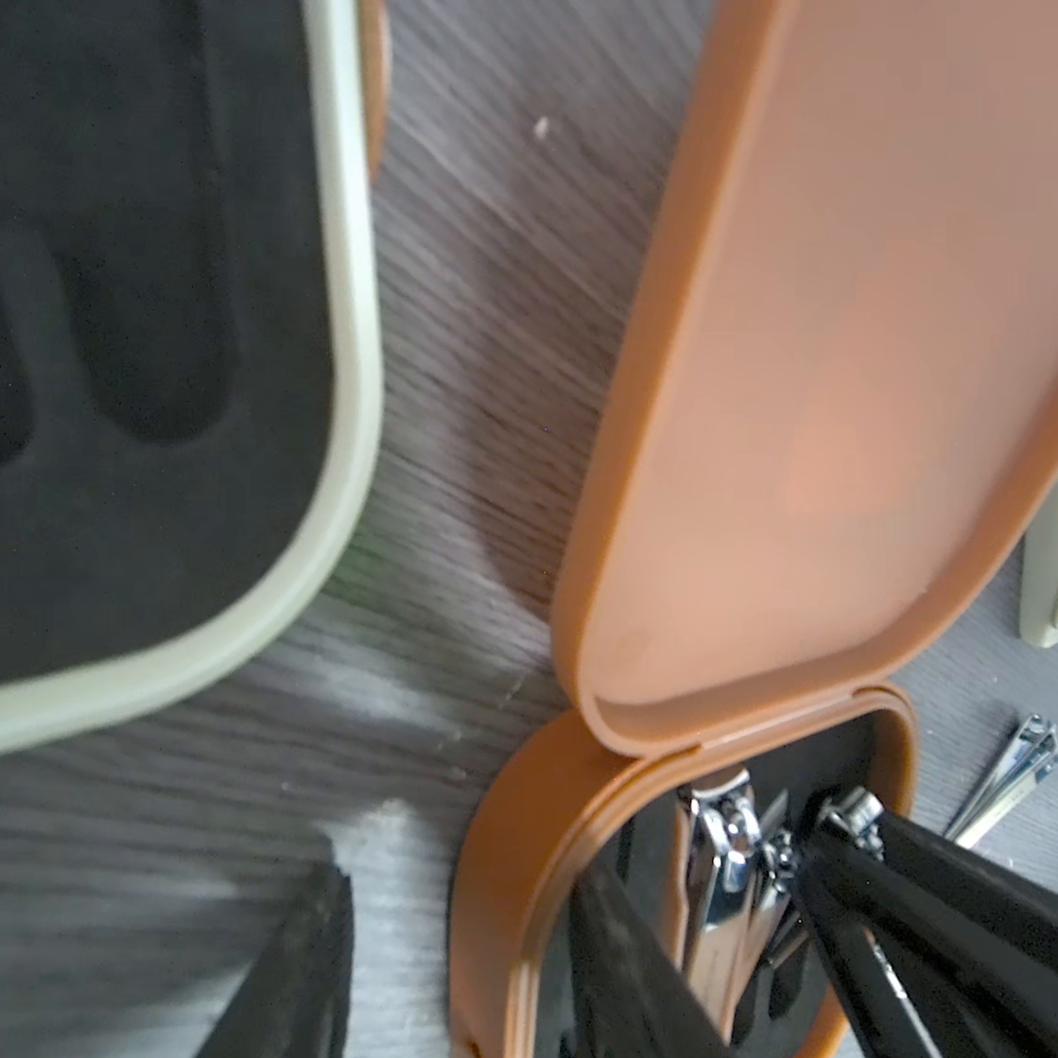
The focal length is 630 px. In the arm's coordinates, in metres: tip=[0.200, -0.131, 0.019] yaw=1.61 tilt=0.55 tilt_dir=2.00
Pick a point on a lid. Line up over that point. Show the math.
Lid: at (945, 195)
Where the gripper would land: (417, 867)
Offset right in the image ≈ 0.053 m
Offset up in the image ≈ 0.091 m
Image right, in the arm's axes = (cos(yaw), sin(yaw)) = (cos(1.61), sin(1.61)) = (-0.039, 0.999)
Image up, in the arm's axes = (-sin(yaw), cos(yaw)) = (-0.999, -0.039)
Move = offset right × image right + offset up × image up = 0.053 × (-0.039, 0.999) + 0.091 × (-0.999, -0.039) = (-0.093, 0.049) m
Target = tip + move = (0.200, -0.131) + (-0.093, 0.049) = (0.107, -0.082) m
Length of the move = √((-0.093)² + 0.049²) = 0.105 m
Already lined up (within 0.02 m)? 0.105 ≥ 0.02, so no
